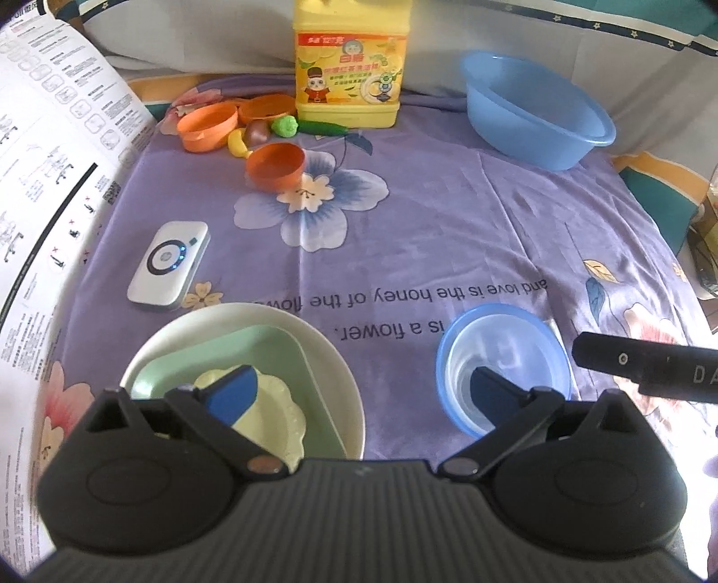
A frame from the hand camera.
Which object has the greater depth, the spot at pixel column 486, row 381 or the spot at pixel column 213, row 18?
spot at pixel column 213, row 18
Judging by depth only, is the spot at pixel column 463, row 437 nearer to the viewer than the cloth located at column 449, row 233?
yes
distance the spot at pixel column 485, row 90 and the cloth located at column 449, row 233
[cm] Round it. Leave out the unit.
22
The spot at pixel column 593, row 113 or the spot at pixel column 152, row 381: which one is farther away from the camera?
spot at pixel column 593, row 113
